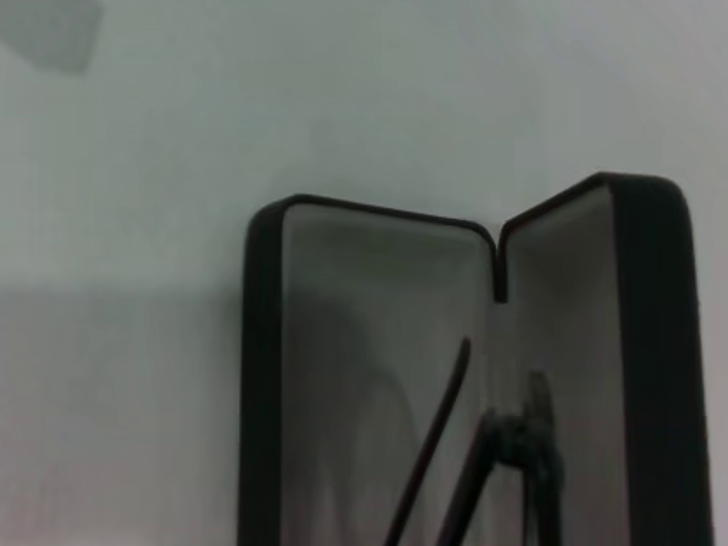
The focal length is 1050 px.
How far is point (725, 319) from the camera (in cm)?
34.6
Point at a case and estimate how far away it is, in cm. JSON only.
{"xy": [363, 297], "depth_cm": 26.3}
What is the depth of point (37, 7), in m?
0.235
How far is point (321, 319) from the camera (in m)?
0.256
